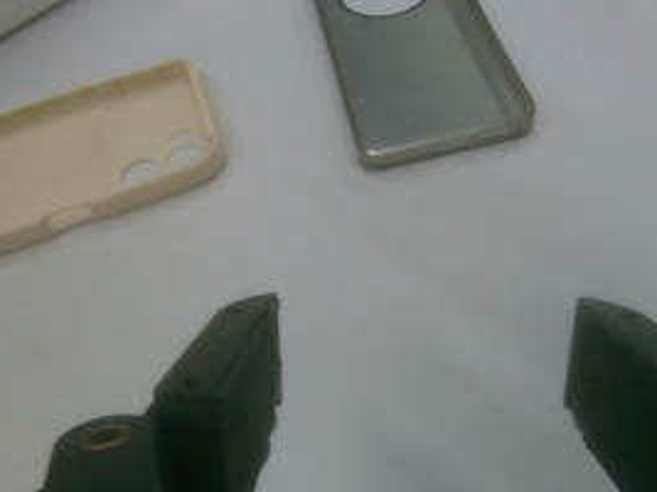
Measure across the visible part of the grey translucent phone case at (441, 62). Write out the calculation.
True size ≈ 8.0 cm
Edges: (340, 86), (503, 49)
Apparent size = sqrt((503 - 340)^2 + (86 - 49)^2) = 167 px
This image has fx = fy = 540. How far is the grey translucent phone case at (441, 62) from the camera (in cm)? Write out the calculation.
Depth = focal length * true size / apparent size = 540 * 8.0 / 167 = 25.9 cm
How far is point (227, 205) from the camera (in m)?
0.224
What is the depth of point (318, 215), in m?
0.217
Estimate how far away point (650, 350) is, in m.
0.079
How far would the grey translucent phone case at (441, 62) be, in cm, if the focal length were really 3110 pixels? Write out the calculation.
Depth = focal length * true size / apparent size = 3110 * 8.0 / 167 = 149.0 cm
